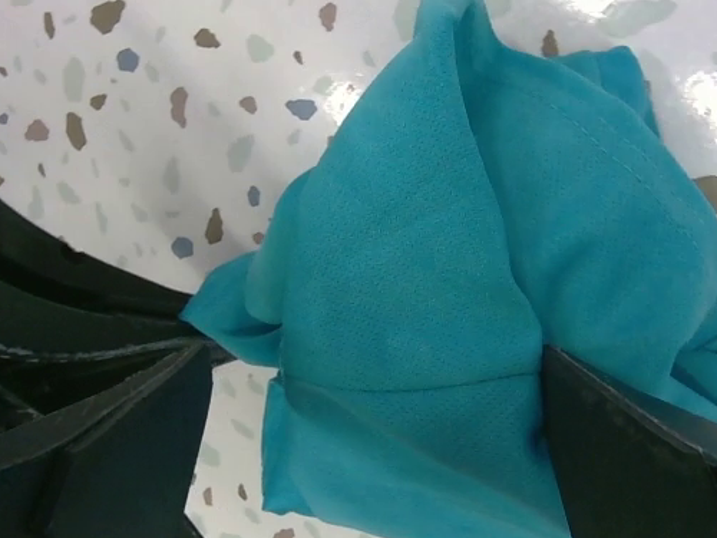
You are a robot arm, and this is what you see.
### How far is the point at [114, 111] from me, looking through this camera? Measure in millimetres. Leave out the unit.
308

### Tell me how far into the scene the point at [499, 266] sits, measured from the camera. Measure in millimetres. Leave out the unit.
130

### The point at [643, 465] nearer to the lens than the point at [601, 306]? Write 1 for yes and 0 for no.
1

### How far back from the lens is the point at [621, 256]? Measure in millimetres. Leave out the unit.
133

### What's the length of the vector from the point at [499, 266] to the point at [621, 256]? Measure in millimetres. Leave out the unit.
31

